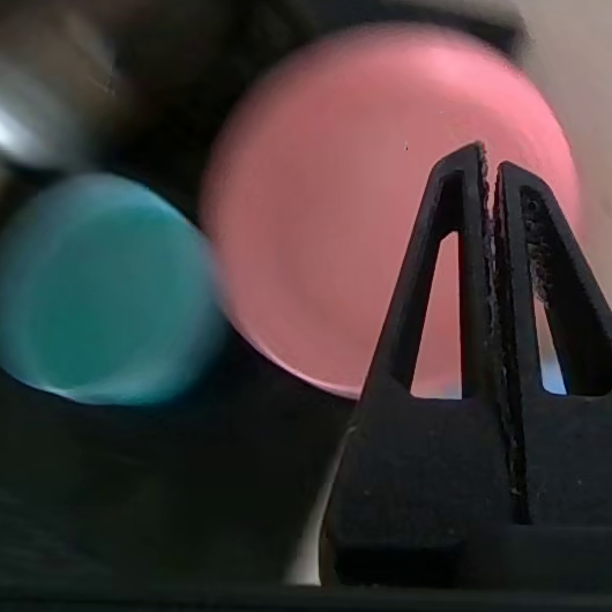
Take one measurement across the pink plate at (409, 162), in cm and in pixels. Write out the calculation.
Actual span: about 20.3 cm
Edge pixels: (225, 298), (527, 77)
Span in the image = sqrt((527 - 225)^2 + (298 - 77)^2) = 374 px
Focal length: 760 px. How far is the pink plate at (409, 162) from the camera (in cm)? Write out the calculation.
Distance from the camera = focal length * actual span / span in the image = 760 * 20.3 / 374 = 41.3 cm
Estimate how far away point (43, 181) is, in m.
0.476
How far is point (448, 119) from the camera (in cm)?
42.8
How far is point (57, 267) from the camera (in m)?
0.429
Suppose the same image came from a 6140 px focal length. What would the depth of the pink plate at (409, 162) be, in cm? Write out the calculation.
Distance from the camera = focal length * actual span / span in the image = 6140 * 20.3 / 374 = 333.3 cm
